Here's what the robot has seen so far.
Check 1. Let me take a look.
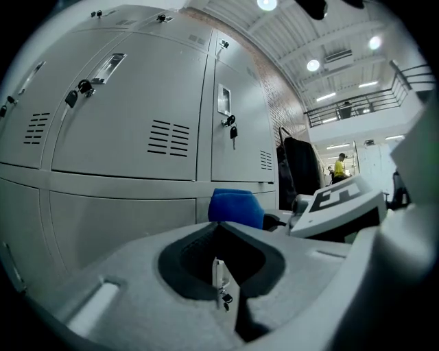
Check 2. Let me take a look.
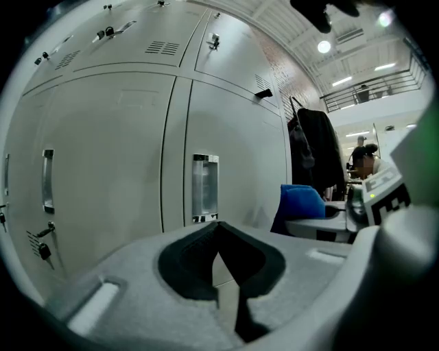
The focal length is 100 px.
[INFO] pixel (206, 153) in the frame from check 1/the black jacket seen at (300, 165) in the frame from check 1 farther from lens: The black jacket seen at (300, 165) in the frame from check 1.
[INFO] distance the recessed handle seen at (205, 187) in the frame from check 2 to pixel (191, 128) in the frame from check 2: 9.7 cm.
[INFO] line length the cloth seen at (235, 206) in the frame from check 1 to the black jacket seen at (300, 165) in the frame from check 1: 106.9 cm.
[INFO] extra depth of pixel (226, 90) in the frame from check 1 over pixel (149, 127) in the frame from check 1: 11.0 cm.
